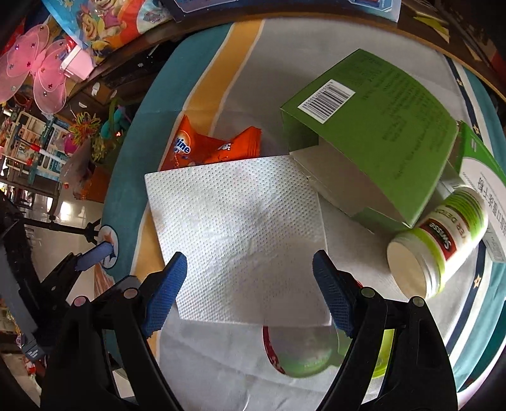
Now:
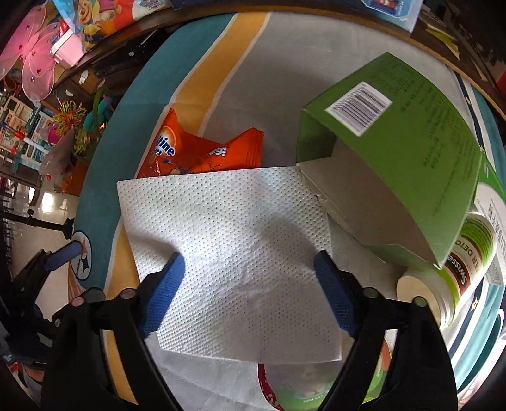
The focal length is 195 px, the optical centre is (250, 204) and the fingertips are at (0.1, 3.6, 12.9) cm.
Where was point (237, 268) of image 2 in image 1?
[244, 241]
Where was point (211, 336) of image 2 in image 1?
[223, 302]
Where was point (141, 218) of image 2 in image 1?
[165, 202]
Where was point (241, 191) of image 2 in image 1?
[244, 177]
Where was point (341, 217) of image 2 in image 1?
[328, 194]
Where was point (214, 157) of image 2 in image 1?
[222, 151]
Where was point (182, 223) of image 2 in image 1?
[198, 205]
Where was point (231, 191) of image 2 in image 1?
[236, 177]
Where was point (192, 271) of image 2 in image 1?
[207, 245]
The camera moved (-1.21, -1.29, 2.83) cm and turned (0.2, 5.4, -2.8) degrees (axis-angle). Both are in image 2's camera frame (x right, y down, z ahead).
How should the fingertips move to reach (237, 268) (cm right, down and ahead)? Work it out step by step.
In image 1: (244, 241)
Lens distortion: small
Corrected for the turn = (244, 241) rotated by (-0.2, -5.4, 2.8) degrees = (224, 241)
Parallax in y = 241 - 268 = -27 px
Pixels from centre = 241 - 204 = 37 px
Depth = (focal length × move down - pixels from centre × move ahead) / parallax = (195 × (-1.29) - 37 × 2.83) / (-27) = (-251.55 - 104.71) / (-27) = -356.26 / (-27) = 13.2 cm
Right of the camera ≈ -0.9 cm
Down from the camera ≈ 4.5 cm
From the fingertips = (right, down, depth) - fingertips = (-0.9, 4.5, 13.2) - (0.1, 3.6, 12.9) = (-1.0, 0.9, 0.3) cm
Between the fingers? yes
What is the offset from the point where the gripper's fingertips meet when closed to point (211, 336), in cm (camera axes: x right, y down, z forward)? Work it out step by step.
In image 1: (223, 302)
Lens distortion: too large to triangulate
Depth by eye ≈ 11.4 cm
Right of the camera ≈ -2.8 cm
Down from the camera ≈ 9.5 cm
From the fingertips = (right, down, depth) - fingertips = (-2.8, 9.5, 11.4) - (0.1, 3.6, 12.9) = (-2.9, 5.9, -1.5) cm
Between the fingers? no
